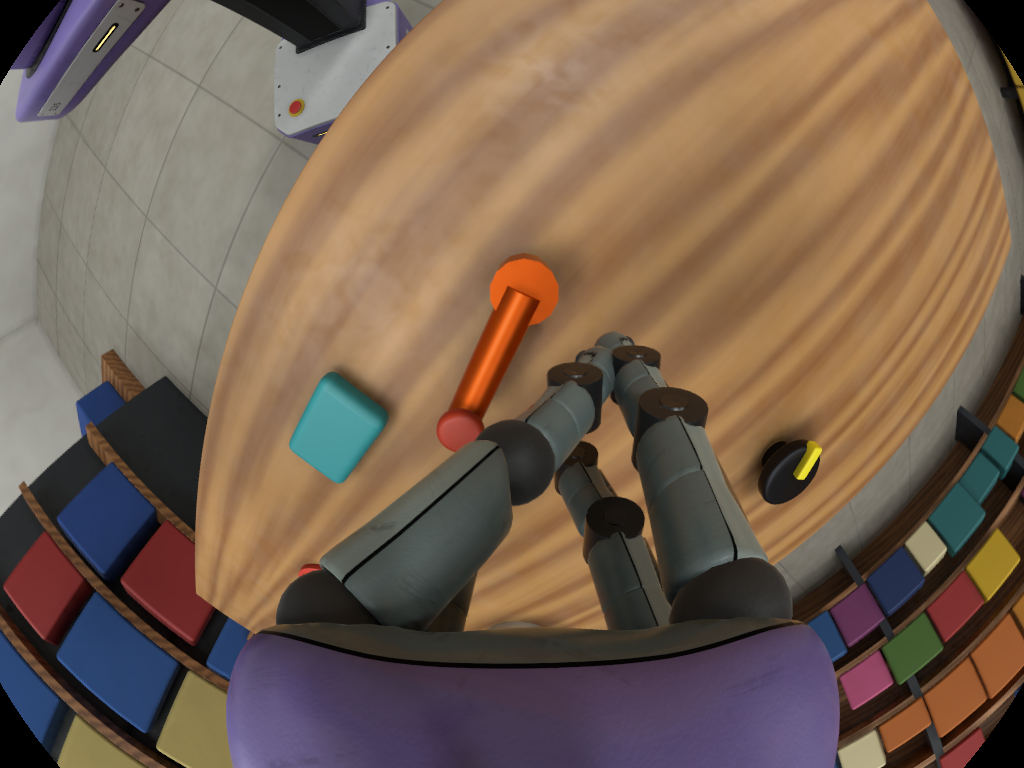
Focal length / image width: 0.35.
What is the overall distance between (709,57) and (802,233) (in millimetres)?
142

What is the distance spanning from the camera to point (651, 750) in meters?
0.016

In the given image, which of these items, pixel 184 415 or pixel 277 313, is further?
pixel 184 415

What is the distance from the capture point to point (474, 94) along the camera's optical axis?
16.4 cm

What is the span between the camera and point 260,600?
0.457 m

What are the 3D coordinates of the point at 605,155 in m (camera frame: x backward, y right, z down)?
(-0.179, 0.056, -0.137)

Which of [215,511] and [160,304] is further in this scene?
[160,304]

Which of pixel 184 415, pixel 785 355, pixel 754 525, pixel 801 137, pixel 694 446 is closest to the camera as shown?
pixel 694 446

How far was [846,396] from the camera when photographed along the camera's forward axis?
24.3 cm

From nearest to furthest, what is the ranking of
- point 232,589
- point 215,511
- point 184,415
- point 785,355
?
point 785,355 < point 215,511 < point 232,589 < point 184,415

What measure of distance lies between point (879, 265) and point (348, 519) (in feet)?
1.867

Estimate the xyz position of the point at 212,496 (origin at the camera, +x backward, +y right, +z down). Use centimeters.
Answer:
(-33.1, -38.6, 14.5)

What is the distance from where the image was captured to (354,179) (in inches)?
7.35

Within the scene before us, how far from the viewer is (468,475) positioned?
2.41 inches

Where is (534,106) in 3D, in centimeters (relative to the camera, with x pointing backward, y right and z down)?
(-16.7, 1.3, -16.4)

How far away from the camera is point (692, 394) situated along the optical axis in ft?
0.267

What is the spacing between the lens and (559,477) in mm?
125

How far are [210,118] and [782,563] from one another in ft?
12.025

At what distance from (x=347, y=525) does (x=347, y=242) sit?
0.275m

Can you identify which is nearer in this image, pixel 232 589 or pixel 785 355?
pixel 785 355

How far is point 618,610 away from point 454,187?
0.715 feet

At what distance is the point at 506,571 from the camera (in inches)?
13.59

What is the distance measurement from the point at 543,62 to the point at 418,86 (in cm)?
7.7
